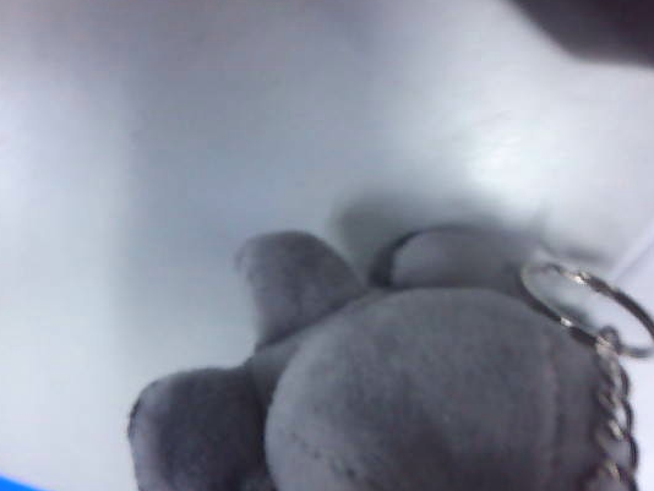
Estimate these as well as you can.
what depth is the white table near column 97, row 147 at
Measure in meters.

0.119 m.

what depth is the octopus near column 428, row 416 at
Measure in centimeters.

It's about 7.3 cm away.

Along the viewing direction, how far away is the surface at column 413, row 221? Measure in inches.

4.5 in or so.

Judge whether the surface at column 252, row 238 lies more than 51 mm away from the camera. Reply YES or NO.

YES

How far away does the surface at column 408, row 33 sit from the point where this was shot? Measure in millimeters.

Around 102 mm.

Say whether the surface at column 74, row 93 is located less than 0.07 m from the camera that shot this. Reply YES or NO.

NO

